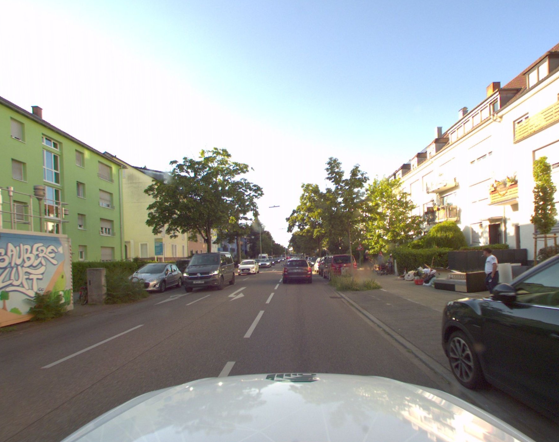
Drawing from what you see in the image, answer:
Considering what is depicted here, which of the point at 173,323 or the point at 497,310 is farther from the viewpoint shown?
the point at 173,323

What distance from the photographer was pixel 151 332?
6357 mm

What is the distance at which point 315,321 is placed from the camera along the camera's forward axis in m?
7.31

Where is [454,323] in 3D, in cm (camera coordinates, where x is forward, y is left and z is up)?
(350, -209, -120)

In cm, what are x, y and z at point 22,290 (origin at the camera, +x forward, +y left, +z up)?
(815, 678, -183)

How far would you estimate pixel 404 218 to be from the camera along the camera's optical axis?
28.8 metres

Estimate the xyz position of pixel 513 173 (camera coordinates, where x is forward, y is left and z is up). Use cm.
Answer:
(1821, -1381, 273)

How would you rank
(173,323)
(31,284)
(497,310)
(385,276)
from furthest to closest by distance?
(385,276) → (31,284) → (173,323) → (497,310)

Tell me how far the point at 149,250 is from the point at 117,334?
38.4 meters

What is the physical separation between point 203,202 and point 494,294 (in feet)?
77.7

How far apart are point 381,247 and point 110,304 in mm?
23366

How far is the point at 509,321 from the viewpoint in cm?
258

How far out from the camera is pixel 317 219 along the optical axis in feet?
104

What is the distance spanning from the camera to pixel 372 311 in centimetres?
812

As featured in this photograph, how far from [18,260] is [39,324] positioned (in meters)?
1.75

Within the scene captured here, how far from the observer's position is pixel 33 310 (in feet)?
27.1

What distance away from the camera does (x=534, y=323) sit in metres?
2.36

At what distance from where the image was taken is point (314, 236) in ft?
113

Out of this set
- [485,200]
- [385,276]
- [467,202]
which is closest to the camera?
[385,276]

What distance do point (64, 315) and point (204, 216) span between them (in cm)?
1379

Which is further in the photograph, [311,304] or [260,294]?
[260,294]

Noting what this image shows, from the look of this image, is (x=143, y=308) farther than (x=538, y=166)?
No

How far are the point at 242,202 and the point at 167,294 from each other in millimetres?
11080
